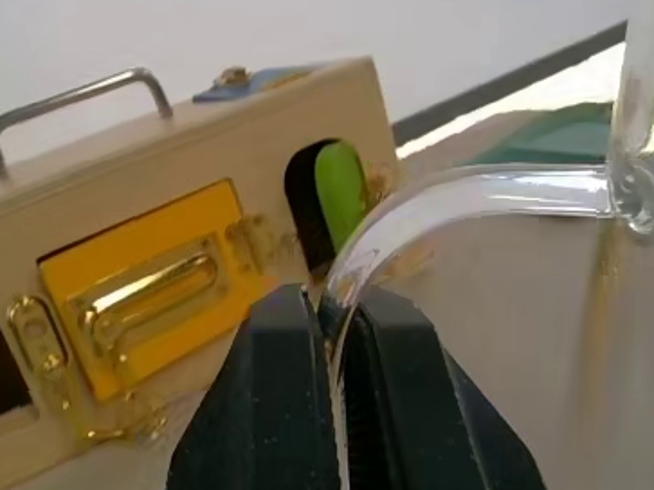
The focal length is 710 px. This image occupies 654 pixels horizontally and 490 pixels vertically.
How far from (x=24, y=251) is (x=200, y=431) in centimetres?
27.1

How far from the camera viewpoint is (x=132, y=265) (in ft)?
1.08

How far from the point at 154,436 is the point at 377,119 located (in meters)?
0.20

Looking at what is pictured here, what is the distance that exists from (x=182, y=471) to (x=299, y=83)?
32.7cm

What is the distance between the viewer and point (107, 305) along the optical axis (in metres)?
0.32

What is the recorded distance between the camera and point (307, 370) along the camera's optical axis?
0.07 metres

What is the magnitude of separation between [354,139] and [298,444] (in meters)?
0.34

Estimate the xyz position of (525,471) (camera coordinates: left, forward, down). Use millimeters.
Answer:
(-18, 67, 21)

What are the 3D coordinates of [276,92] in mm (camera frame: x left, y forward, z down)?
(26, 367, -78)

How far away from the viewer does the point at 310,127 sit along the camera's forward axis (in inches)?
14.78

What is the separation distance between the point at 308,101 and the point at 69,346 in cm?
17.3

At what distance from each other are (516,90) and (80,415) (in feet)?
2.46

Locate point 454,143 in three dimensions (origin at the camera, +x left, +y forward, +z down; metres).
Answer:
(-0.116, 0.672, -0.094)

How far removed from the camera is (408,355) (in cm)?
7.4

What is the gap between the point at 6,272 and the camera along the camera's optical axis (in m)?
0.31

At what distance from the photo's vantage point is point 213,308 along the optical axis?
0.35 m

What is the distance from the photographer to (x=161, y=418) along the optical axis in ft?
1.12

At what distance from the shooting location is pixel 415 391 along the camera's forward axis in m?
0.07
